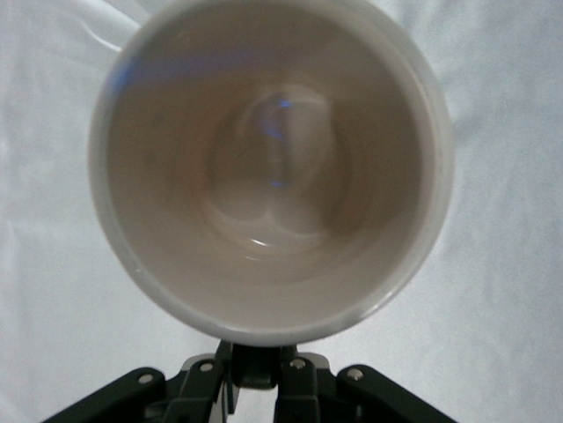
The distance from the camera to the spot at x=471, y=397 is 28cm.
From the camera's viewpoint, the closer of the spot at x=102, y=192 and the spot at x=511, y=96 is the spot at x=102, y=192.
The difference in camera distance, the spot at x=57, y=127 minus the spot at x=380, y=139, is 10cm.
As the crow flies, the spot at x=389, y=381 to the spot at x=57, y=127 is 29cm.
